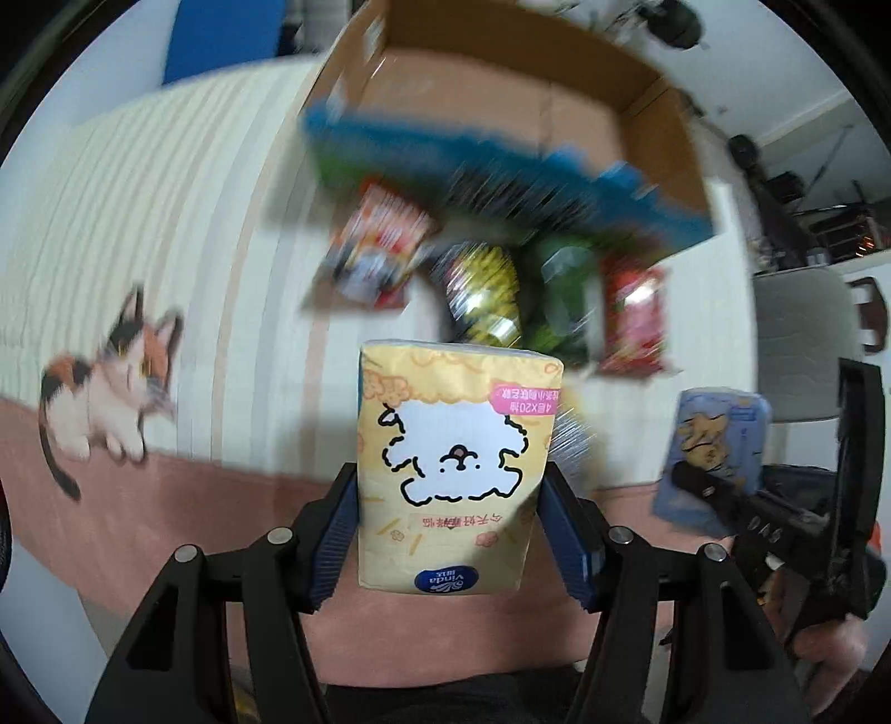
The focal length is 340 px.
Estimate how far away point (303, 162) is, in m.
0.25
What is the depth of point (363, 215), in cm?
22.3
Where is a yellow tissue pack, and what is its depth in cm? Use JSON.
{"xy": [454, 468], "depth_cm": 10.3}
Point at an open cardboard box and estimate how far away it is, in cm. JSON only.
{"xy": [534, 112], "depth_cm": 29.4}
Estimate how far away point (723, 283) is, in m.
0.36
